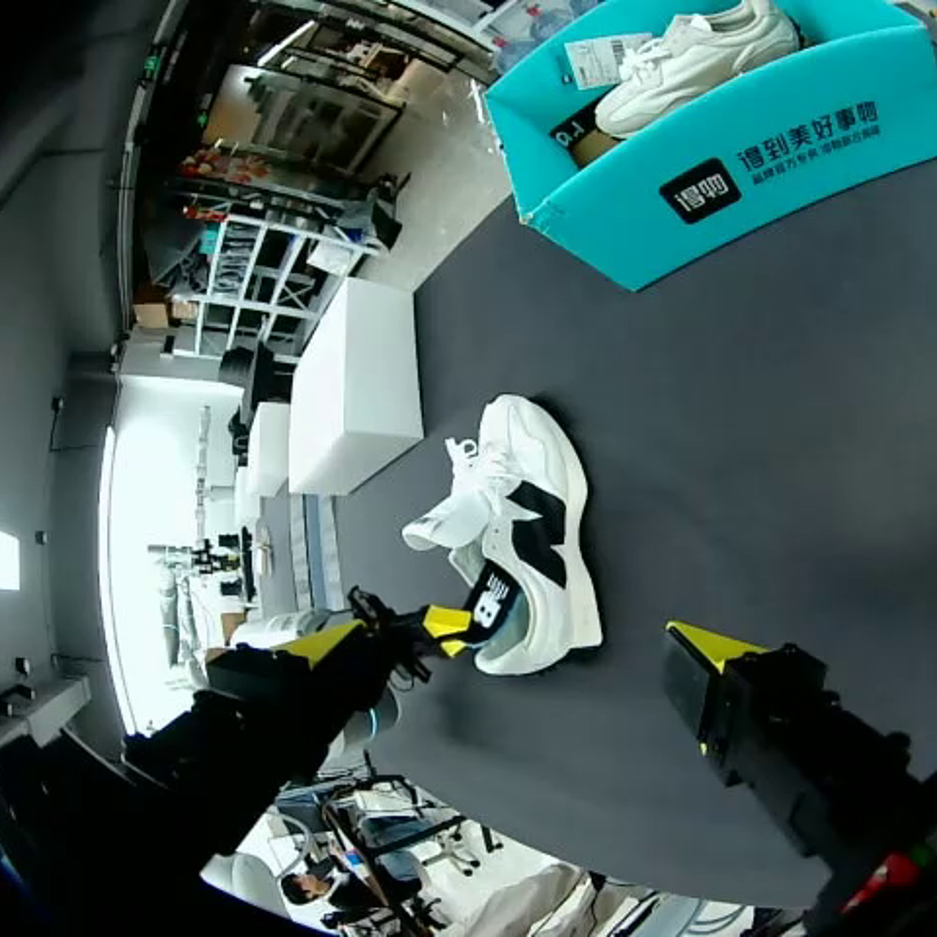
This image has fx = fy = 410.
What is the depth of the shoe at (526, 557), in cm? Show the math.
Real size ≈ 24.0 cm
Edges: (461, 444), (577, 647)
Size in pixels = √((577 - 461)² + (647 - 444)²) = 234 px
Distance = focal length × real size / size in pixels = 410 × 24.0 / 234 = 42.1 cm
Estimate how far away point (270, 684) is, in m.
0.062
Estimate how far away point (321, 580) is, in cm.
112.5
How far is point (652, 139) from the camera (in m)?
0.190
